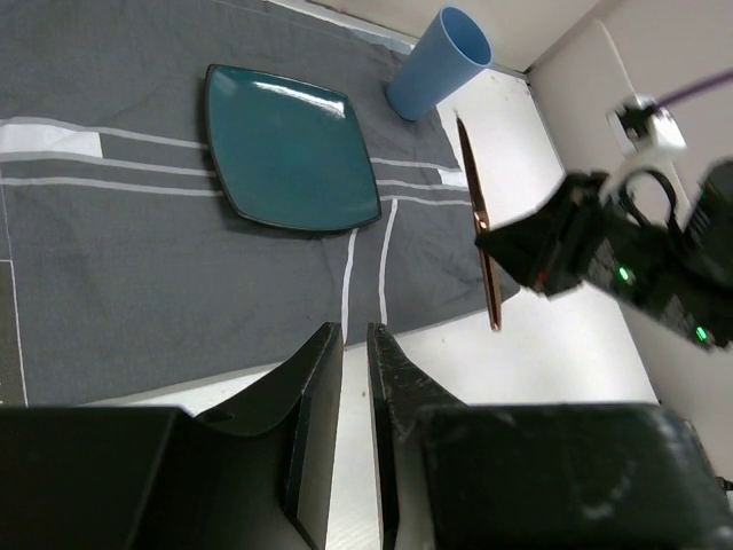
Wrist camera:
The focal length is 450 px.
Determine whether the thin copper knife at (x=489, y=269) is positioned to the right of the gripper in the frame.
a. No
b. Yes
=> b.
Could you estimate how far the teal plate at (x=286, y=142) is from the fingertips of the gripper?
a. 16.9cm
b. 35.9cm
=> b.
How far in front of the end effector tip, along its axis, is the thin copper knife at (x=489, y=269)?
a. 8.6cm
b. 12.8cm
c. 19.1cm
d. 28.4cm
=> c.
